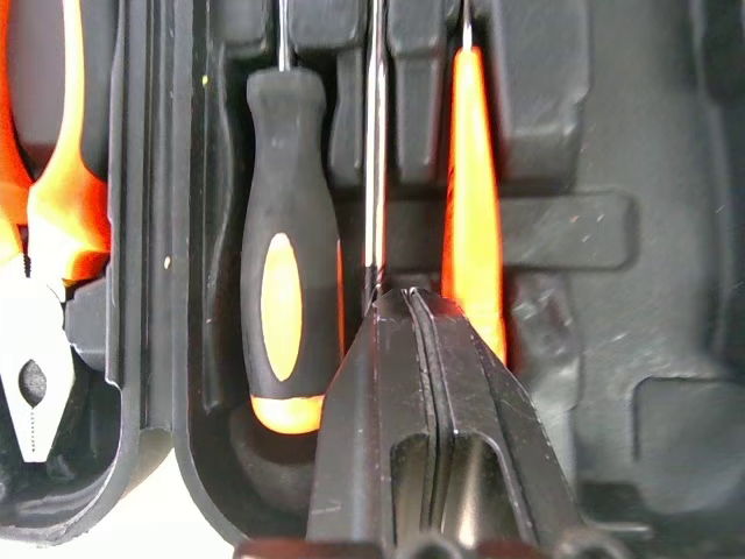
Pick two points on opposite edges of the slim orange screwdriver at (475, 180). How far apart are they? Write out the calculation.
Actual span ~ 1.0 cm
Endpoints: (448, 182), (496, 180)
Span in the image = sqrt((496 - 448)**2 + (182 - 180)**2) = 48 px
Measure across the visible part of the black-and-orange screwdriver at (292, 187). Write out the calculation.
Actual span ~ 8.9 cm
Endpoints: (292, 51), (292, 433)
Span in the image = 433 - 51 = 382 px
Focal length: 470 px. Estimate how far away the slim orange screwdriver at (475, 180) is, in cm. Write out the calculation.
Depth = focal length * actual span / span in the image = 470 * 1.0 / 48 = 9.8 cm
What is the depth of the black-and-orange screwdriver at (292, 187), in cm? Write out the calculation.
Depth = focal length * actual span / span in the image = 470 * 8.9 / 382 = 11.0 cm
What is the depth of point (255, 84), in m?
0.10
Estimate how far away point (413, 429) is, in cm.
5.9
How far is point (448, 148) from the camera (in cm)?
10.7
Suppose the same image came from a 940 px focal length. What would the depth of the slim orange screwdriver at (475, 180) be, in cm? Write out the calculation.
Depth = focal length * actual span / span in the image = 940 * 1.0 / 48 = 19.6 cm
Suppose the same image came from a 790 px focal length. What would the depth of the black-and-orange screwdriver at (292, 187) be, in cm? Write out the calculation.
Depth = focal length * actual span / span in the image = 790 * 8.9 / 382 = 18.4 cm
